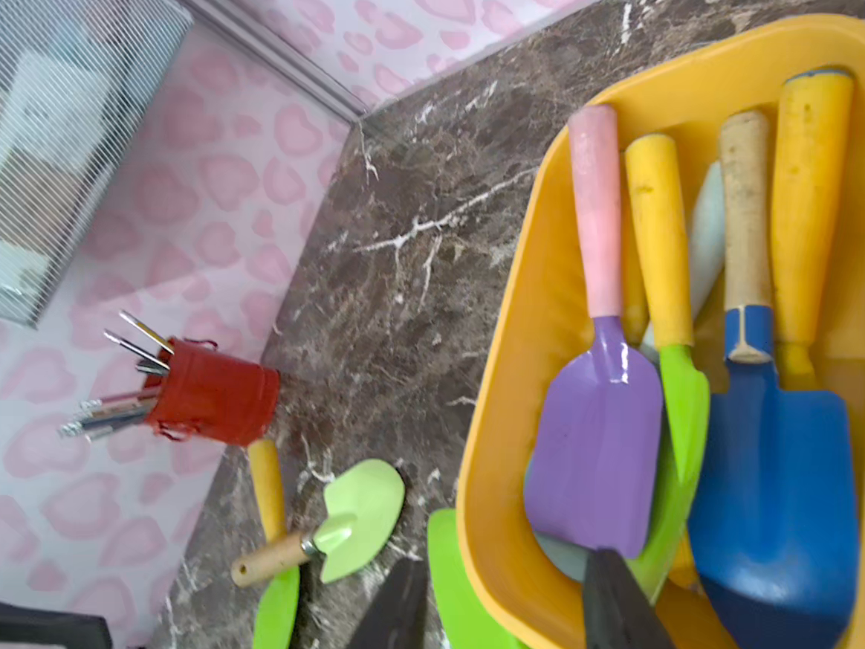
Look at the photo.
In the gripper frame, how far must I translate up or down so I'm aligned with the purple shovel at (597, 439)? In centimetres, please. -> 7.2 cm down
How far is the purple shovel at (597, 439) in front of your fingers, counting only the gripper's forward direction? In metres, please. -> 0.121 m
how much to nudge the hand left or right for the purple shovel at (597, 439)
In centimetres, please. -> 4.7 cm right
